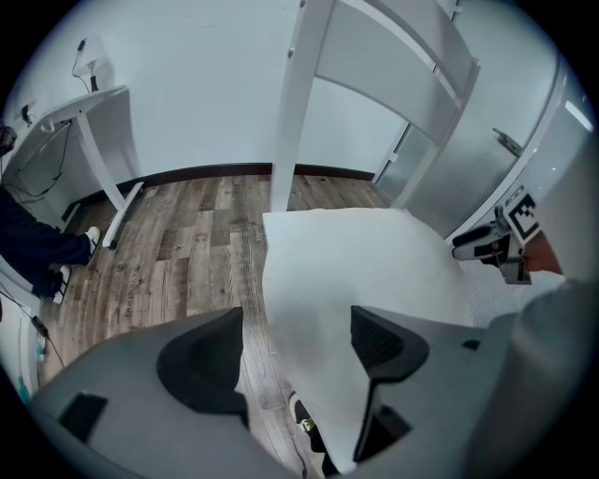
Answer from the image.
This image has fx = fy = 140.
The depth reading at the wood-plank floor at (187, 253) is 60.9 cm.
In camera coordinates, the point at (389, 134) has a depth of 105.3 cm.
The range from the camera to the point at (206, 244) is 65.8 cm.
